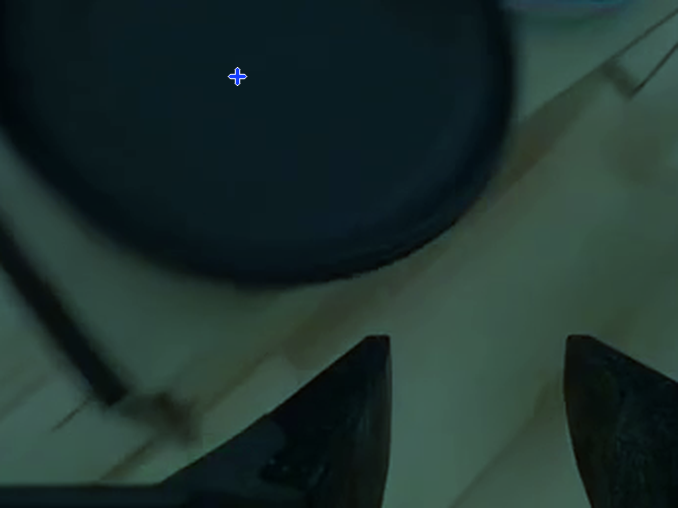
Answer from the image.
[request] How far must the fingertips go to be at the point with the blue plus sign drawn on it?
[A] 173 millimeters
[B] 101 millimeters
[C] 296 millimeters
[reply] A
